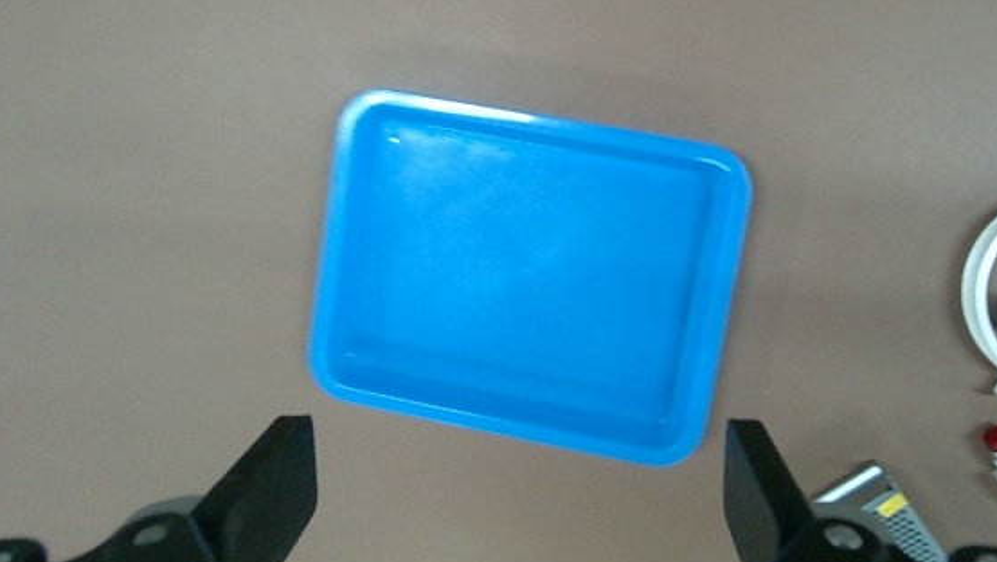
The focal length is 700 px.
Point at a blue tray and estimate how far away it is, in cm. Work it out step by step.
Location: (528, 274)
Opposite edges: (326, 233), (726, 314)
Size in pixels = sqrt((726 - 326)^2 + (314 - 233)^2) = 408 px
Physical size: about 33.1 cm
Distance = focal length * physical size / size in pixels = 700 * 33.1 / 408 = 56.8 cm
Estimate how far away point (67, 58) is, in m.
0.610
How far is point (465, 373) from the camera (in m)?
0.603
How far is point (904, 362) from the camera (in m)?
0.571
